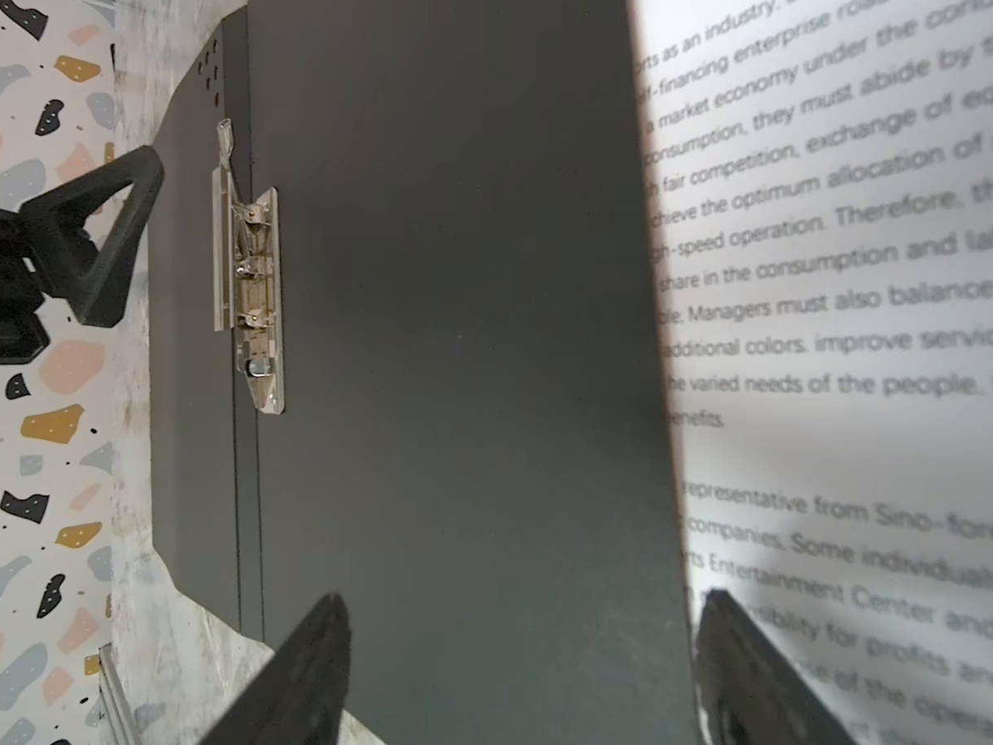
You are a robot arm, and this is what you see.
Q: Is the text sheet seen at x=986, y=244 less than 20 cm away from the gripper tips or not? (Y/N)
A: Y
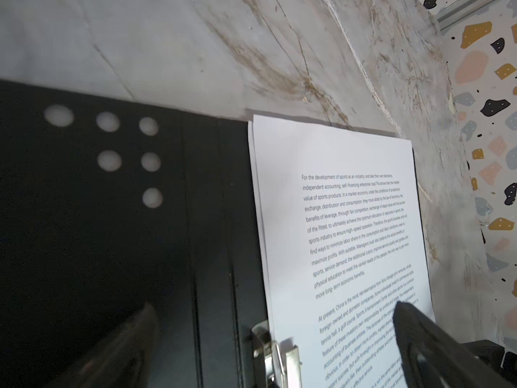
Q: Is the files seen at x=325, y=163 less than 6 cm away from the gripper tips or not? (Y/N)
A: N
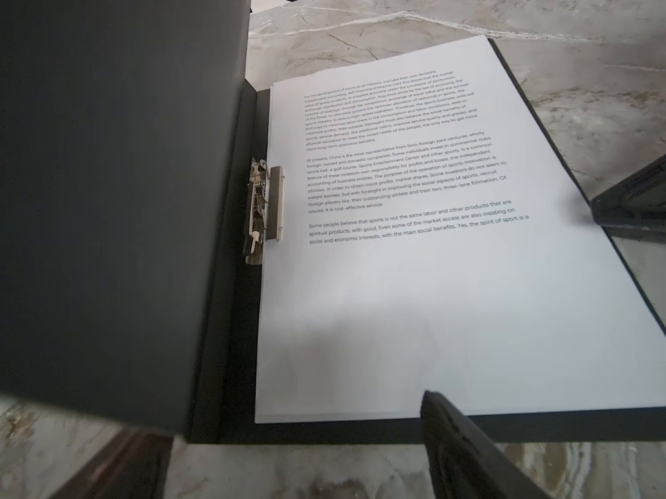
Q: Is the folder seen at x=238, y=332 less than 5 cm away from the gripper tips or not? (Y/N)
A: N
